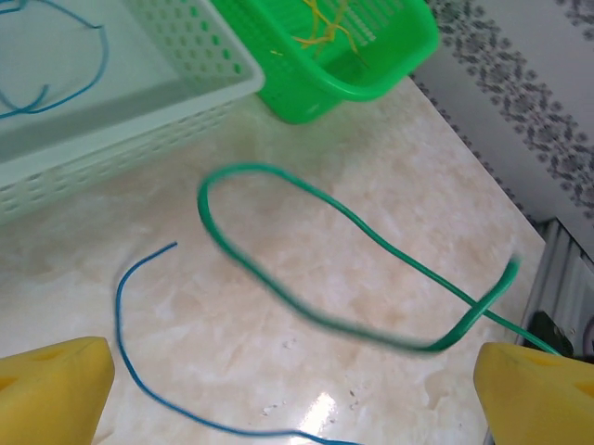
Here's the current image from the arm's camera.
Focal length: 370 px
Q1. How far away from the viewer does the point at x=100, y=246 sit?
A1. 25.8 cm

Q2. How far back from the lens is the point at x=361, y=329?
A2. 33.7 cm

Q3. Q: distance between the point at x=560, y=350 and the point at x=100, y=246?
A3. 53.8 cm

Q4. Of the two, the point at x=193, y=16 and the point at x=579, y=330, which is closest to the camera?
A4. the point at x=193, y=16

Q5. Need depth of the point at x=560, y=350 from the camera.
A5. 45.9 cm

Q6. What is the depth value of the point at x=352, y=375?
A6. 31.5 cm

Q7. Straight-line distance, the point at x=579, y=330 to the point at x=19, y=323?
A7. 65.3 cm

